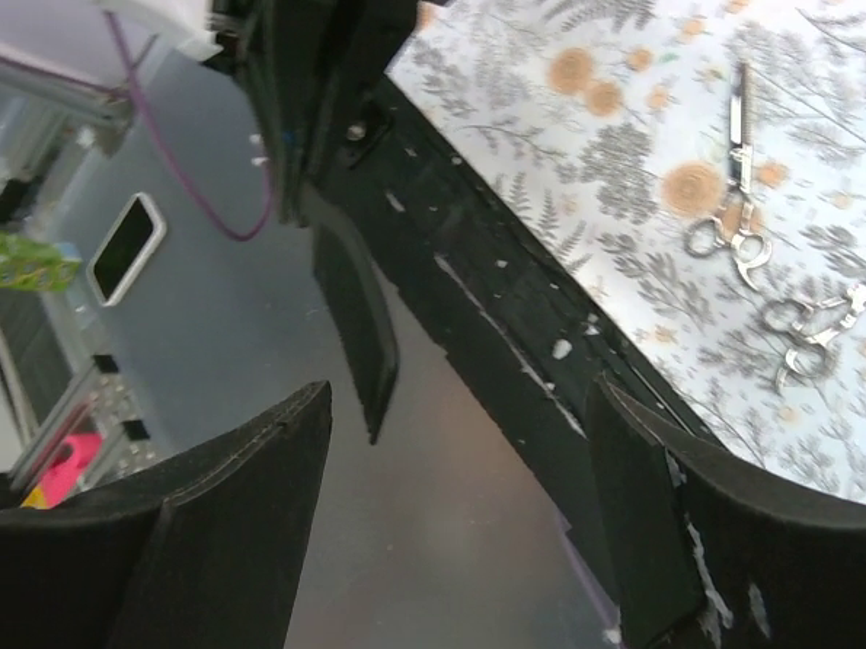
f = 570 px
(1) What is the remaining forward travel for the fingers to reach the scissors near <748, 246>?
Solution: Approximately 0.220 m.
(2) does the gripper need to shift left to line up with the scissors near <748, 246>
Reply YES or NO.
Solution: NO
